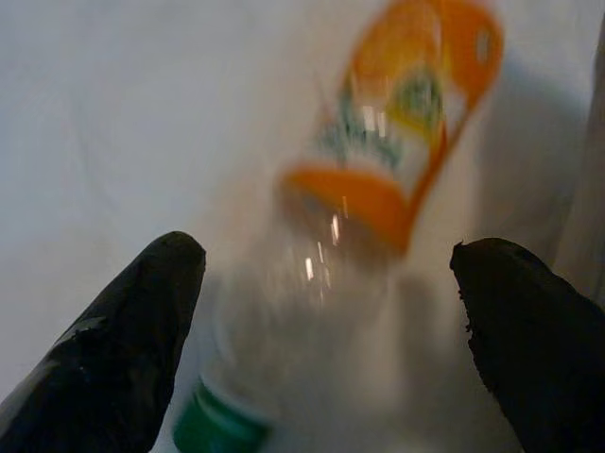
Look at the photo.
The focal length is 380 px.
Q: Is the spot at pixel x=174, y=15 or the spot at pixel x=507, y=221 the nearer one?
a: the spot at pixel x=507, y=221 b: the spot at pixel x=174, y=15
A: a: the spot at pixel x=507, y=221
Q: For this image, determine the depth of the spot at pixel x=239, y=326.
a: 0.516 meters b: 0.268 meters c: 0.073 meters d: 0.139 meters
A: d: 0.139 meters
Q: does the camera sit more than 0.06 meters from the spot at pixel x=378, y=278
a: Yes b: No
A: a: Yes
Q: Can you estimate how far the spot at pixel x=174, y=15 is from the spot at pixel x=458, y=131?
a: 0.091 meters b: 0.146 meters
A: b: 0.146 meters
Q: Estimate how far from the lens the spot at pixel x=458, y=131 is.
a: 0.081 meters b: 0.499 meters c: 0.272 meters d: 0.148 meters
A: d: 0.148 meters
